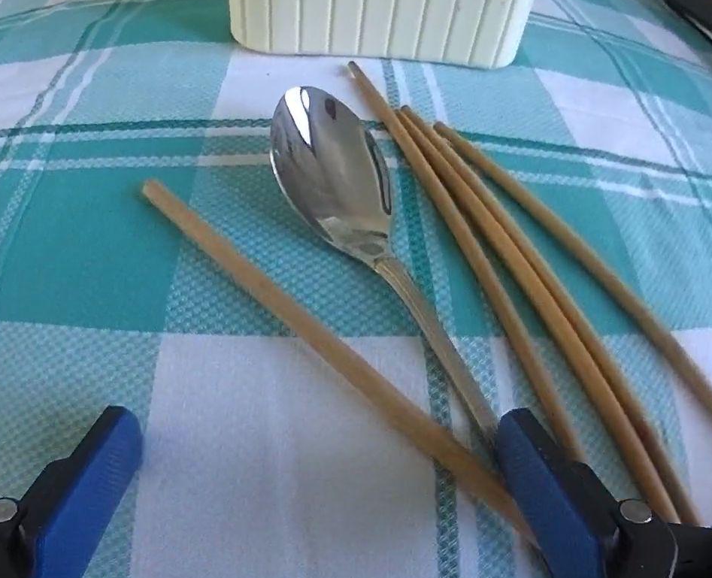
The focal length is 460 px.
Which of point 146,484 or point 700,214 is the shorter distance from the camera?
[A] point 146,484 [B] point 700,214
A
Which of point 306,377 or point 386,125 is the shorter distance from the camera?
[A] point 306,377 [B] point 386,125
A
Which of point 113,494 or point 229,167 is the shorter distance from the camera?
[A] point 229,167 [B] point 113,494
B
